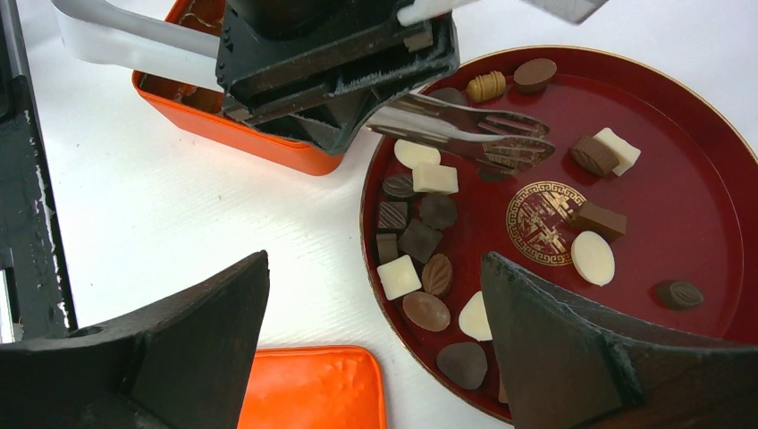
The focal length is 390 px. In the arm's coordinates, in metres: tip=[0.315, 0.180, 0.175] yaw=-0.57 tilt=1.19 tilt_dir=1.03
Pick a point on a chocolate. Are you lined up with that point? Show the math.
Chocolate: pixel (400, 276)
Going straight down, the gripper lands at: (389, 296)
Gap right in the picture ≈ 0.008 m
Gap up in the picture ≈ 0.015 m
Picture right, in the arm's axes = (cos(yaw), sin(yaw)) = (cos(-0.57), sin(-0.57)) = (0.842, -0.540)
Picture up, in the arm's axes = (-sin(yaw), cos(yaw)) = (0.540, 0.842)
Move = gap right × picture right + gap up × picture up = 0.008 × (0.842, -0.540) + 0.015 × (0.540, 0.842) = (0.015, 0.008) m
Goal = tip + move = (0.315, 0.180) + (0.015, 0.008) = (0.330, 0.188) m
Distance to move = √(0.015² + 0.008²) = 0.017 m
Lined up (within 0.02 m)? 0.017 < 0.02, so yes
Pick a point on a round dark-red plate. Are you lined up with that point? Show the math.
Round dark-red plate: pixel (697, 206)
Going straight down, the gripper lands at: (389, 296)
Gap right in the picture ≈ 0.243 m
Gap up in the picture ≈ 0.068 m
Picture right, in the arm's axes = (cos(yaw), sin(yaw)) = (cos(-0.57), sin(-0.57)) = (0.842, -0.540)
Picture up, in the arm's axes = (-sin(yaw), cos(yaw)) = (0.540, 0.842)
Move = gap right × picture right + gap up × picture up = 0.243 × (0.842, -0.540) + 0.068 × (0.540, 0.842) = (0.241, -0.074) m
Goal = tip + move = (0.315, 0.180) + (0.241, -0.074) = (0.556, 0.106) m
Distance to move = √(0.241² + (-0.074)²) = 0.252 m
Lined up (within 0.02 m)? 0.252 ≥ 0.02, so no
